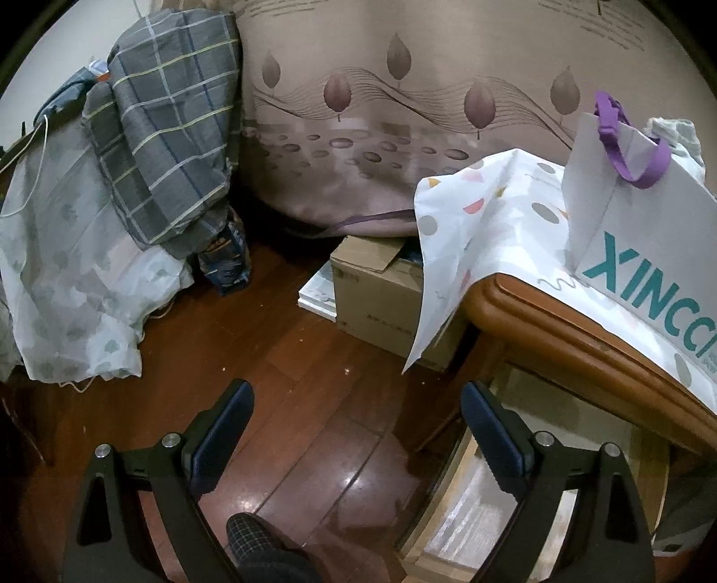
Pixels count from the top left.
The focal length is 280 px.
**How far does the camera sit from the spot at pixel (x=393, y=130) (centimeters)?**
44.8 centimeters.

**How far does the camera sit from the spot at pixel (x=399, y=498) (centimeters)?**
44.8 centimeters.

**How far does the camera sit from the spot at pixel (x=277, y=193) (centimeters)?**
69.9 centimeters.

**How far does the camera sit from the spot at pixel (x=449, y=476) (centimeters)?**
21.3 centimeters.

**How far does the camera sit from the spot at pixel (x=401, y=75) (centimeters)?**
35.1 centimeters.

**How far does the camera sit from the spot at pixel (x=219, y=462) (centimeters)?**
7.3 centimeters.

